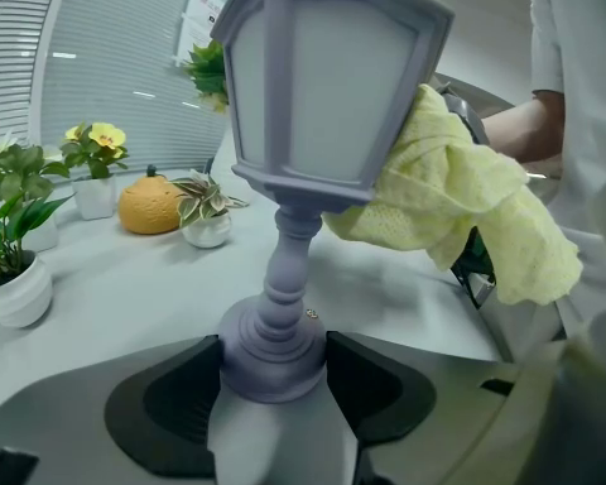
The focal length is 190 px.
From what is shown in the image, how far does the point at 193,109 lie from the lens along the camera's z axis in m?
0.732

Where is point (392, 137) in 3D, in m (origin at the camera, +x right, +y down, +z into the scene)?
(0.024, -0.027, 0.044)

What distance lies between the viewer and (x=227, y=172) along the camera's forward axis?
344mm

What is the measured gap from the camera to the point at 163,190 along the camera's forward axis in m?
0.204

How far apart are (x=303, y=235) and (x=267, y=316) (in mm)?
44

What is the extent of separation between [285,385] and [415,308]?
0.167 metres

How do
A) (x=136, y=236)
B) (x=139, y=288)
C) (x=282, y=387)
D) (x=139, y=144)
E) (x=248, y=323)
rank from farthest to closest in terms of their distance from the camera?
(x=139, y=144) → (x=136, y=236) → (x=139, y=288) → (x=248, y=323) → (x=282, y=387)

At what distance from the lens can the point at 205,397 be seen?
0.064 m

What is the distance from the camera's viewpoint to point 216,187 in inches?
7.61

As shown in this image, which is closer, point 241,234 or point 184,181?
point 184,181

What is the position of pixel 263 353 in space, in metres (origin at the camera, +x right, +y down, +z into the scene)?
(-0.019, 0.057, 0.089)

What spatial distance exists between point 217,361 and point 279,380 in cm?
4.1

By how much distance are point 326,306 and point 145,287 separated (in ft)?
0.536

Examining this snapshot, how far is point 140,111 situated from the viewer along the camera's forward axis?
49.2 centimetres

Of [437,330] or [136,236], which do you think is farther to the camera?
[136,236]

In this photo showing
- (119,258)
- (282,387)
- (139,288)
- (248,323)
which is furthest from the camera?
(119,258)

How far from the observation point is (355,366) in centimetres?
7.1

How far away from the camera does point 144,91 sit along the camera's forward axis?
46.8cm

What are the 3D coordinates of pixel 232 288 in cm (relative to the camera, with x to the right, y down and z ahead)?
(-6.3, 4.2, 16.1)

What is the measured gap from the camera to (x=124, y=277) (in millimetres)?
130

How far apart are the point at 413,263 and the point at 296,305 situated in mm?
280

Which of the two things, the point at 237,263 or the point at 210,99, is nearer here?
the point at 237,263

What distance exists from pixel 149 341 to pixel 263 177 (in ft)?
0.424
